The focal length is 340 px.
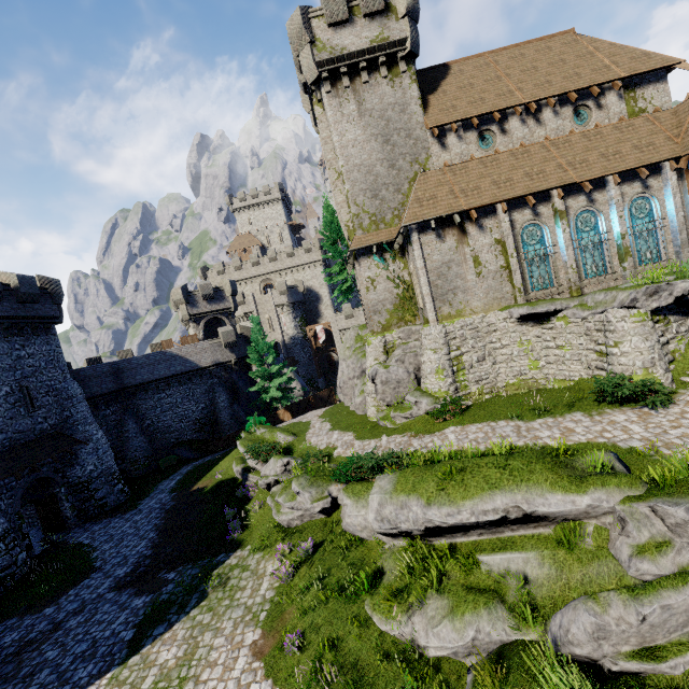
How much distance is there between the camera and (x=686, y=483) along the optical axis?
23.3ft

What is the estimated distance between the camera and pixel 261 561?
45.6ft

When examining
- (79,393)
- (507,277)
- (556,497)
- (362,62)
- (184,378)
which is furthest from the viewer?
(184,378)

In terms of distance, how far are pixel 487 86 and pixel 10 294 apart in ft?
109

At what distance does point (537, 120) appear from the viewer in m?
21.4

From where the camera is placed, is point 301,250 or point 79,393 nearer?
point 79,393

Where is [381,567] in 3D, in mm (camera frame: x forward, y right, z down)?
(11258, 1214, 7300)

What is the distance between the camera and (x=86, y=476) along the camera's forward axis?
952 inches

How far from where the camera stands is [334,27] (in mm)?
20688

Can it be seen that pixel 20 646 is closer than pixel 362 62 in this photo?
Yes

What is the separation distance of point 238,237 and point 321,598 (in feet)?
224

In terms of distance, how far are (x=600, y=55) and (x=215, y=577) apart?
35.9 metres

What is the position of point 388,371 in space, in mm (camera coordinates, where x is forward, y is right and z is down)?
(20188, 2555, 1609)

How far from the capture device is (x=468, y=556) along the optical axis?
904 centimetres

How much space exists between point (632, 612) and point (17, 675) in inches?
703

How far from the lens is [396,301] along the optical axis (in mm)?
22438

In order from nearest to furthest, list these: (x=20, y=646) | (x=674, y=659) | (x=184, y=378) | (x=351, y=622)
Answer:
(x=674, y=659) < (x=351, y=622) < (x=20, y=646) < (x=184, y=378)

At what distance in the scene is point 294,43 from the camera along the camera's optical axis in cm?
2108

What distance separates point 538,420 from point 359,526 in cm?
824

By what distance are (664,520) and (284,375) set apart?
28986 millimetres

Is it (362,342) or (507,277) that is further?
(362,342)

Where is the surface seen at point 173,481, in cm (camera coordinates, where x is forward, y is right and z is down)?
(2698, -1337, 1075)

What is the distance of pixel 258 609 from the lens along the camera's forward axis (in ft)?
37.8
